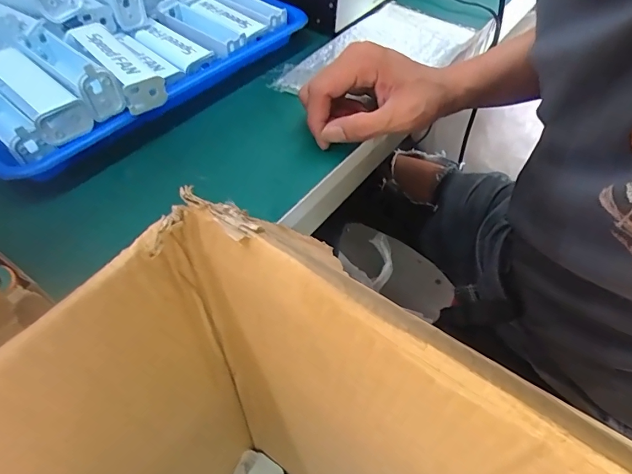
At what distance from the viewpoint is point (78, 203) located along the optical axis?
1.049ft

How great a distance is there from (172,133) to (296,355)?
0.804ft

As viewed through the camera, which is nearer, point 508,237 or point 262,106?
point 262,106

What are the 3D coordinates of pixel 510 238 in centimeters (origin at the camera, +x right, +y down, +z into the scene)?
(21.3, 0.2, 46.2)

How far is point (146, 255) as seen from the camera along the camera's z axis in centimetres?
15.7

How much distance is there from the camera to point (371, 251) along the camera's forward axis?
47.87 inches

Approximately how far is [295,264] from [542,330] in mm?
326

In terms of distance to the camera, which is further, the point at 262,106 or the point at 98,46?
the point at 262,106

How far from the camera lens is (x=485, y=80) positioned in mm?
369

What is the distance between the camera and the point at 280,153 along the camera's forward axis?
14.86 inches

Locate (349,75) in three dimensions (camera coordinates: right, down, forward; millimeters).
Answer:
(25, -122, 318)

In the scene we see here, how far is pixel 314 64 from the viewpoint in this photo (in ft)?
1.410

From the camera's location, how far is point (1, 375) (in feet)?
0.425

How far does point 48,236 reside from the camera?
320 mm

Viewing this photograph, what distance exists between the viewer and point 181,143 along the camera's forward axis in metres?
0.368

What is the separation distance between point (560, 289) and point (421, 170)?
0.336 meters

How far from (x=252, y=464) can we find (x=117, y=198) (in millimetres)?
314

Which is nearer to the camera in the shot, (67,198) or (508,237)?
(67,198)

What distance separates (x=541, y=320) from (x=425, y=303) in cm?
74.6

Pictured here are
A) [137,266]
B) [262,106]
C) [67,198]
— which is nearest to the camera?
[137,266]

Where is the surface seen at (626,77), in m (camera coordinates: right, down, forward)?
(0.140, -0.072, 0.191)

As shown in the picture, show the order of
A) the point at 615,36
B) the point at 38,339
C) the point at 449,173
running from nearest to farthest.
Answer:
1. the point at 38,339
2. the point at 615,36
3. the point at 449,173

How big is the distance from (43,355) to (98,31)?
12.32 inches
